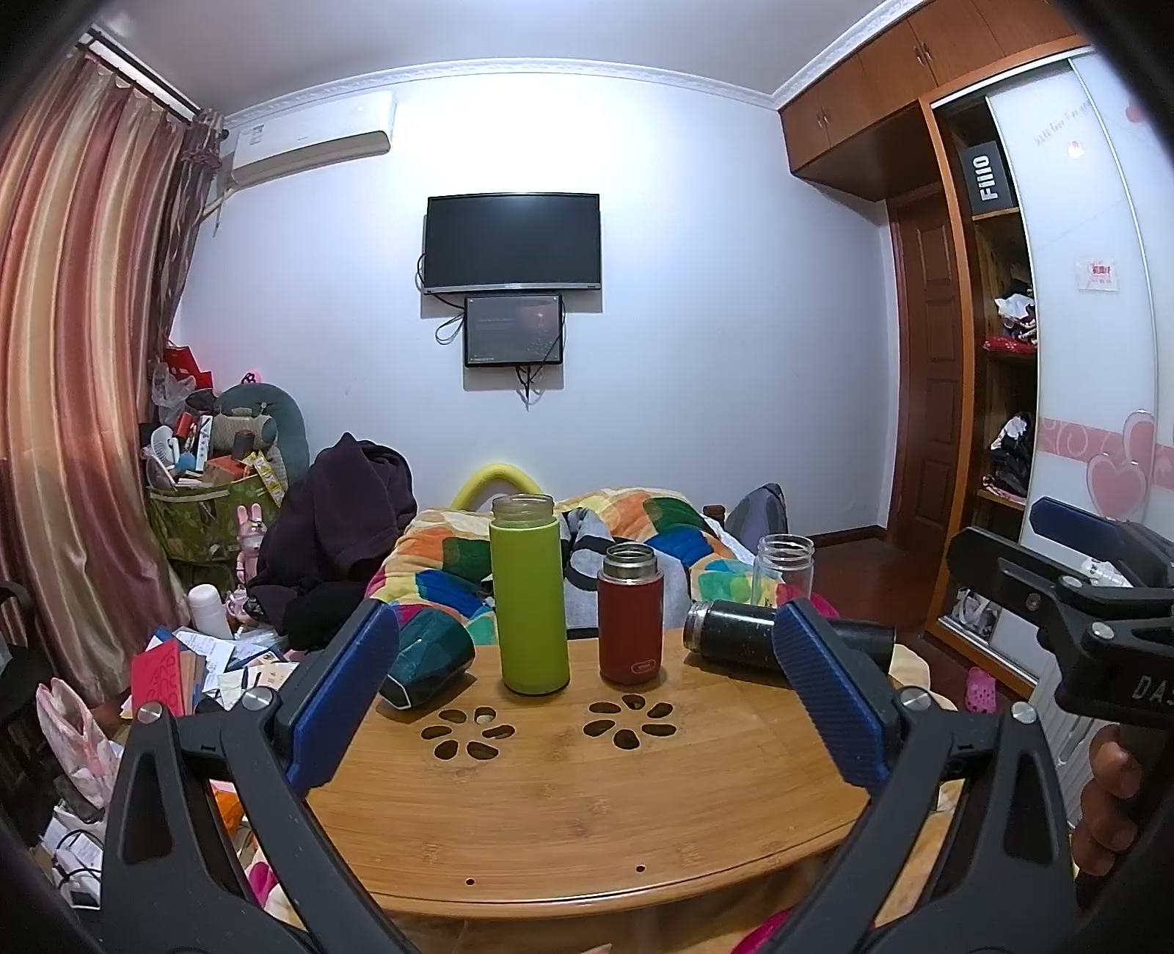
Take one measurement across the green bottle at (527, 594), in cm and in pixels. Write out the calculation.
Actual span ~ 6.0 cm
Opposite edges: (494, 597), (563, 592)
Apparent span = sqrt((563 - 494)**2 + (597 - 592)**2) = 69 px
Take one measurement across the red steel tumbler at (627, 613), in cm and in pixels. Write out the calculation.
Actual span ~ 5.8 cm
Opposite edges: (598, 613), (662, 613)
Apparent span = 662 - 598 = 64 px
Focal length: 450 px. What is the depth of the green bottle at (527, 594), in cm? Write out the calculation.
Distance from the camera = focal length * actual span / apparent span = 450 * 6.0 / 69 = 39.1 cm
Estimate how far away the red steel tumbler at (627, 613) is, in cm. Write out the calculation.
Distance from the camera = focal length * actual span / apparent span = 450 * 5.8 / 64 = 40.8 cm
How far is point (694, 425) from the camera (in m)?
2.006
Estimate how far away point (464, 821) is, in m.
0.221
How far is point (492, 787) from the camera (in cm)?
25.7
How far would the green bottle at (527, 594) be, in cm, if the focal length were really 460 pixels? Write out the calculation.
Distance from the camera = focal length * actual span / apparent span = 460 * 6.0 / 69 = 40.0 cm
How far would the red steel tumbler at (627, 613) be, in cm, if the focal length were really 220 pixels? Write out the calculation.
Distance from the camera = focal length * actual span / apparent span = 220 * 5.8 / 64 = 19.9 cm
